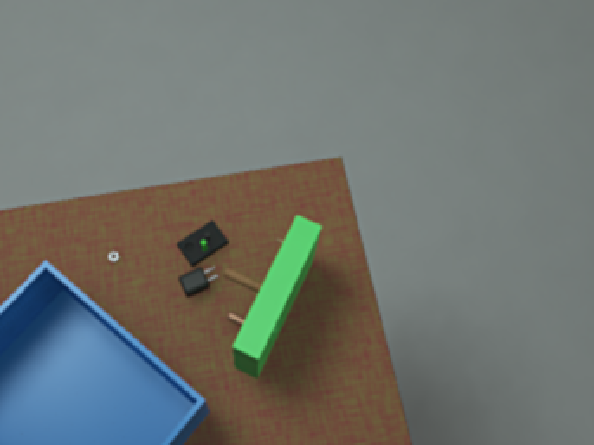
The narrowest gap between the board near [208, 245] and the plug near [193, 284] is 1 cm.
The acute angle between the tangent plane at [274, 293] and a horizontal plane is 0°.
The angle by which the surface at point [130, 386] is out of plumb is 90°.
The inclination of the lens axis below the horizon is 69°.
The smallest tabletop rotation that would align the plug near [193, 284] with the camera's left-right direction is 27°.
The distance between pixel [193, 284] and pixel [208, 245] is 7 cm.
